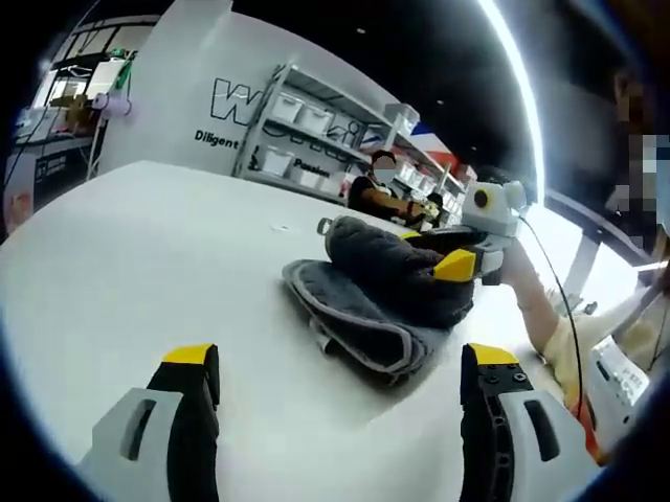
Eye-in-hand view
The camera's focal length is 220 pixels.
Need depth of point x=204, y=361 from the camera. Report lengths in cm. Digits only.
8.1
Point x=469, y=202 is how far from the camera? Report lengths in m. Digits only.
0.259
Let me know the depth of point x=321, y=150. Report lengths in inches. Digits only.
108.7
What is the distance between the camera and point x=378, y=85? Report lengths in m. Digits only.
2.700
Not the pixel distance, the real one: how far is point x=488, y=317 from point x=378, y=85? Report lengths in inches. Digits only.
140.1
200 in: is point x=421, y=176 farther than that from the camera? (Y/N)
N
